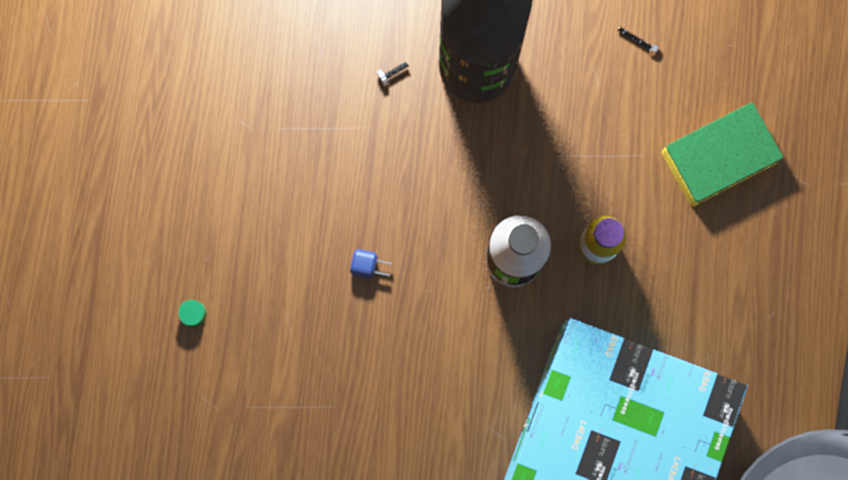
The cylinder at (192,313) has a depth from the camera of 4.8 ft.
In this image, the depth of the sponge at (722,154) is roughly 4.8 ft.
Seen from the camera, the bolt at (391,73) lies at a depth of 5.0 ft.
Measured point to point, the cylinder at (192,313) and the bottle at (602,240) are 1.5 ft apart.
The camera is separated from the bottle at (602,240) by 4.6 ft.
